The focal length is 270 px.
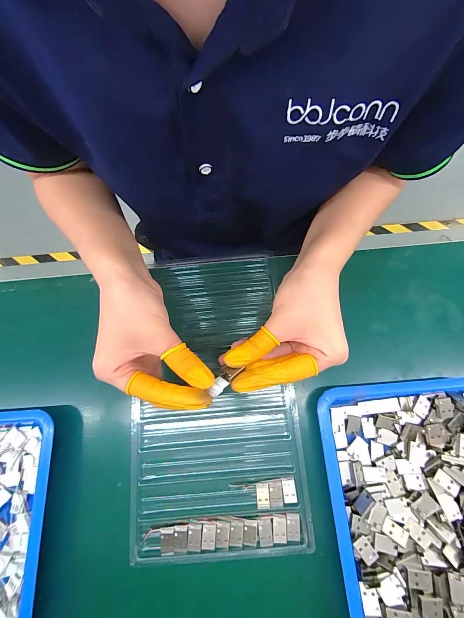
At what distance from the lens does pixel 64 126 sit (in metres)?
0.221

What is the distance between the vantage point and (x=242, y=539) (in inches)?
9.28

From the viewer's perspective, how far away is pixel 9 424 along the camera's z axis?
10.66 inches

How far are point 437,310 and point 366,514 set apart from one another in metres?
0.218

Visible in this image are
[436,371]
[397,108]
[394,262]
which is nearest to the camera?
[397,108]

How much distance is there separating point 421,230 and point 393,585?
4.534ft

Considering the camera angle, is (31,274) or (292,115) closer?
(292,115)

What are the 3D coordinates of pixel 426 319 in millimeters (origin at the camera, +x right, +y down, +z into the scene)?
(213, 12, 291)

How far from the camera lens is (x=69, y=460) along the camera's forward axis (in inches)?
10.33

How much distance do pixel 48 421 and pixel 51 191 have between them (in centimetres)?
23.7

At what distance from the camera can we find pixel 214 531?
0.776ft

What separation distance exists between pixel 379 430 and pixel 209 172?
28.0 centimetres

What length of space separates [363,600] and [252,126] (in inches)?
14.43

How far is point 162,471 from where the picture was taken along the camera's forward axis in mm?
258

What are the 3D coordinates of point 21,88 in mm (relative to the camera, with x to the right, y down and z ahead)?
(-151, -159, 192)

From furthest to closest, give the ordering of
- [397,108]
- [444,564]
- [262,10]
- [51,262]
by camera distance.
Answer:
1. [51,262]
2. [444,564]
3. [397,108]
4. [262,10]

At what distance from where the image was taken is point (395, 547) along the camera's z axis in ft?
0.711

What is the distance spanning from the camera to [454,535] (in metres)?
0.213

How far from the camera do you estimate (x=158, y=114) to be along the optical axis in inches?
7.04

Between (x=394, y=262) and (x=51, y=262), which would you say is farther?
(x=51, y=262)

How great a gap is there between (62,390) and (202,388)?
0.202 m

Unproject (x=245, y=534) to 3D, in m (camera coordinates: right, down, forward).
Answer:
(0.012, 0.200, 0.236)

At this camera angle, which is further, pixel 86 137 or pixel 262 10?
pixel 86 137
